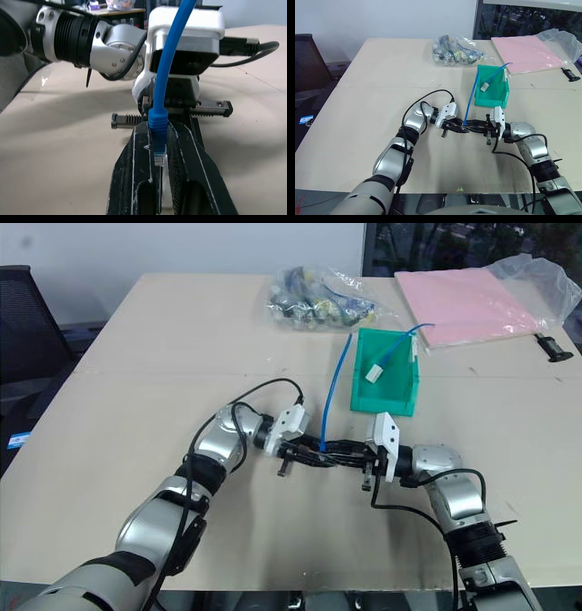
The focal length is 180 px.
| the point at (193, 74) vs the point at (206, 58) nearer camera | the point at (206, 58) |
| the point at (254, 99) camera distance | 0.229 m |
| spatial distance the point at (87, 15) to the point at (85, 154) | 0.151 m |
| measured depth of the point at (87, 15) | 0.196 m |
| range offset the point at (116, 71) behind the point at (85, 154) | 0.047 m |
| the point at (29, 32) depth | 0.192 m |
